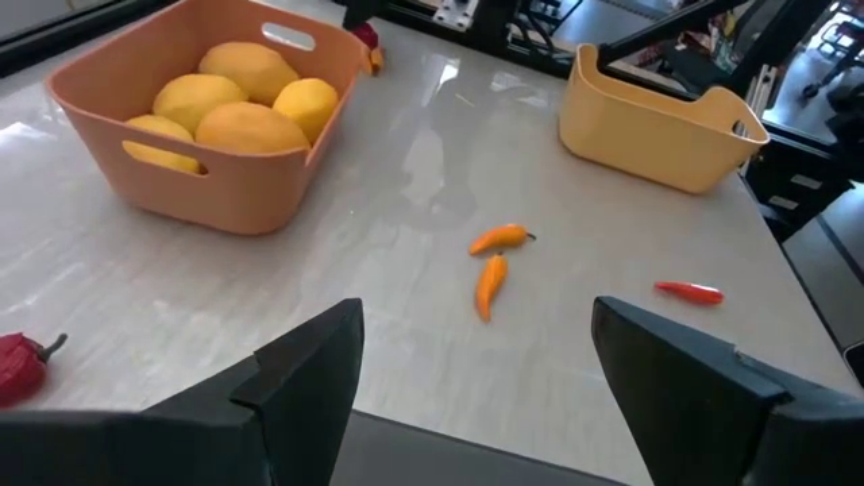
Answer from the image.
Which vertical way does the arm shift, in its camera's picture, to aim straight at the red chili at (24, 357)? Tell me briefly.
Needs to go down.

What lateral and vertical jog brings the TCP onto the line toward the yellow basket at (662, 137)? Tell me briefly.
You'd go 0.213 m right and 0.012 m up.

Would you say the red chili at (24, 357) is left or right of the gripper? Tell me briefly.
The red chili at (24, 357)? left.

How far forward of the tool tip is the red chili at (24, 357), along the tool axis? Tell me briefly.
Around 0.069 m to go.

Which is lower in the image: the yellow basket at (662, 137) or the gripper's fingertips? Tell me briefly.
In the image, the gripper's fingertips appear lower than the yellow basket at (662, 137).

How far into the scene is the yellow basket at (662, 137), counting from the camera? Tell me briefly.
That's 0.430 m.

